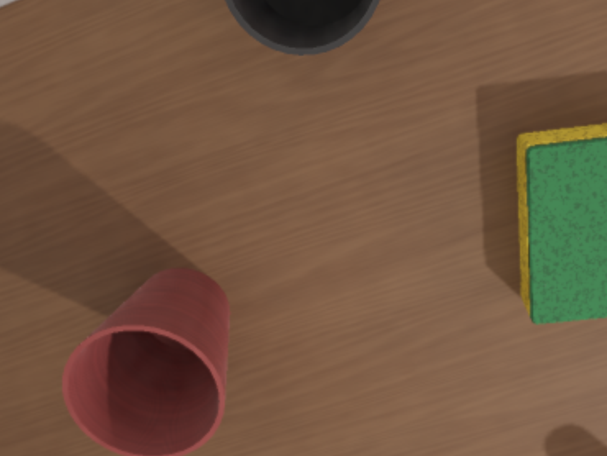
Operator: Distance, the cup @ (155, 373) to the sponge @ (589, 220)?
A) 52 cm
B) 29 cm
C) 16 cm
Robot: B) 29 cm
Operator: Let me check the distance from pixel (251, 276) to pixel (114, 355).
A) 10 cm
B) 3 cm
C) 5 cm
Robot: A) 10 cm
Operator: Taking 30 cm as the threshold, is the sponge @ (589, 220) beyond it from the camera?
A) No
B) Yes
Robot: B) Yes
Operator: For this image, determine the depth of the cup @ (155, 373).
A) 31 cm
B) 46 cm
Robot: B) 46 cm
